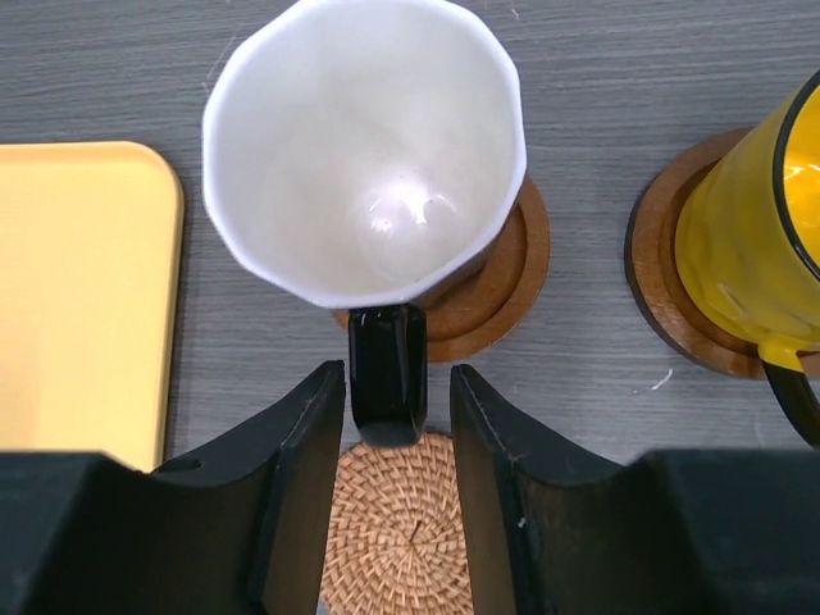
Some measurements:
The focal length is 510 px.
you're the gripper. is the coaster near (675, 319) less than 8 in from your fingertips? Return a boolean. True
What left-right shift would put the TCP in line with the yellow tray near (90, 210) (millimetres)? 164 mm to the left
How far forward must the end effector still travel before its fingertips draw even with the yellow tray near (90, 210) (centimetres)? Approx. 12.9 cm
